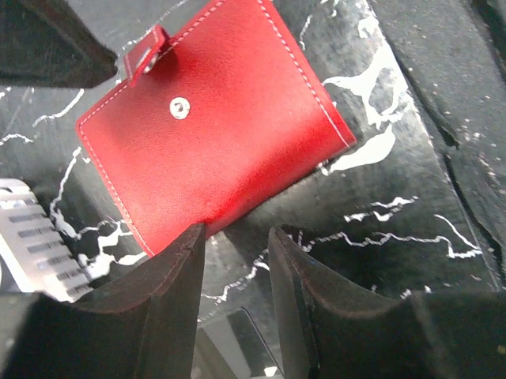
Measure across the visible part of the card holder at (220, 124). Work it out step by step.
Actual span ≈ 8.1 cm
Edges: (149, 32), (256, 205)
Apparent span = √((256 − 149)² + (205 − 32)²) = 203 px
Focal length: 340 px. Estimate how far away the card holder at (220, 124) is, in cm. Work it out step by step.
Depth = focal length × actual span / apparent span = 340 × 8.1 / 203 = 13.6 cm
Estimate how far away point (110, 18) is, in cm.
17.2
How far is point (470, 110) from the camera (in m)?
0.129
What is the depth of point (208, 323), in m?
0.170
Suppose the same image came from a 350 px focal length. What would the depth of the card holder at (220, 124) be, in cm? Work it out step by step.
Depth = focal length × actual span / apparent span = 350 × 8.1 / 203 = 14.0 cm
